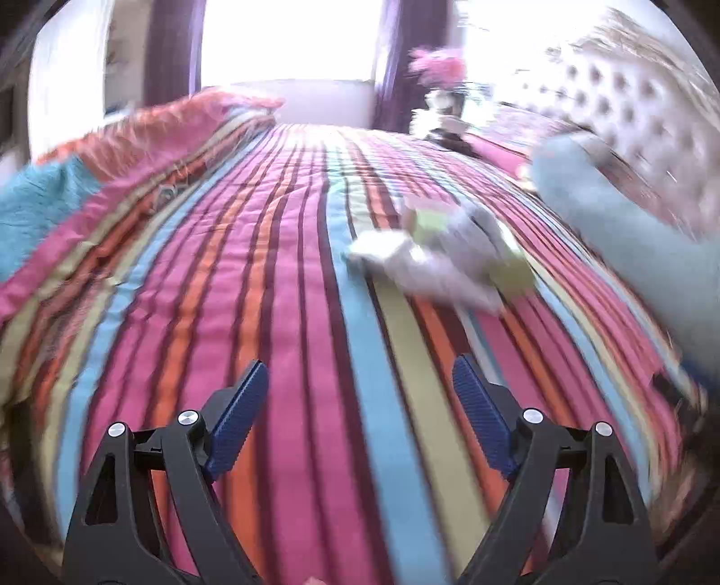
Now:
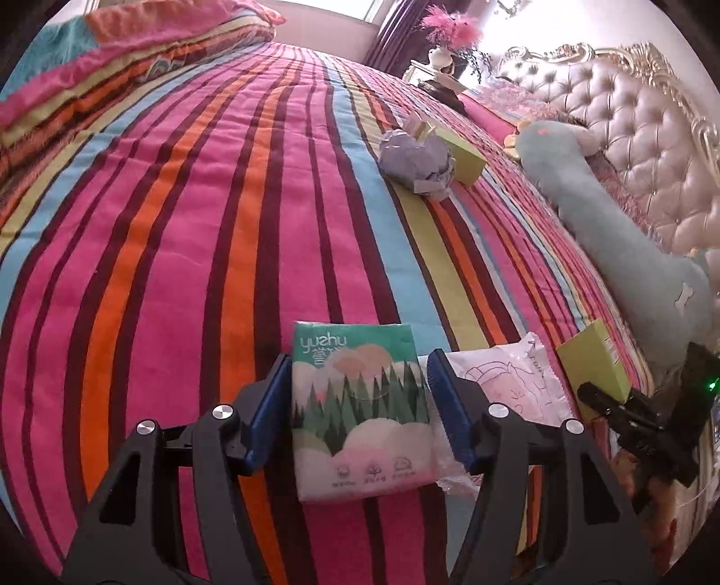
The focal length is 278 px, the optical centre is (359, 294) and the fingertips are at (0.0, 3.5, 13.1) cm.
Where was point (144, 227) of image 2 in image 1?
[169, 388]
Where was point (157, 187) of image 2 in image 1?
[173, 348]
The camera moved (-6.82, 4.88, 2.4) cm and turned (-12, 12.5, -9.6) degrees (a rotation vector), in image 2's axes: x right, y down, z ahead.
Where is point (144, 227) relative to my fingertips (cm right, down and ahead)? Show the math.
Match in image 1: (169, 388)
Lens distortion: too large to triangulate
Depth by eye: about 11.9 cm
Right of the camera: about -12.2 cm
Down from the camera: about -3.7 cm
Offset = (right, down, depth) - fingertips = (-12.2, -3.7, 11.9) - (0.0, 3.5, 13.1) = (-12.2, -7.2, -1.2) cm
Between the fingers? no
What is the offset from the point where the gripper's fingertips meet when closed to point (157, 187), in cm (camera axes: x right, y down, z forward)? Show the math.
Match in image 1: (173, 348)
Lens distortion: significant, but it mostly cancels in the depth
Corrected for the turn = (173, 348) rotated by (12, -12.5, 9.6) degrees = (68, 251)
Disparity in x = 68 - 157 = -89 px
Pixels from centre = 68 - 359 = -291 px
Depth = (focal length * move right - pixels from centre * move ahead) / disparity = (278 * (-6.82) - (-291) * 2.4) / (-89) = (-1895.96 - (-698.4)) / (-89) = -1197.56 / (-89) = 13.5 cm
Right of the camera: about -13.1 cm
Down from the camera: about -6.9 cm
Offset = (right, down, depth) - fingertips = (-13.1, -6.9, 13.5) - (0.0, 3.5, 13.1) = (-13.1, -10.4, 0.4) cm
Between the fingers? no
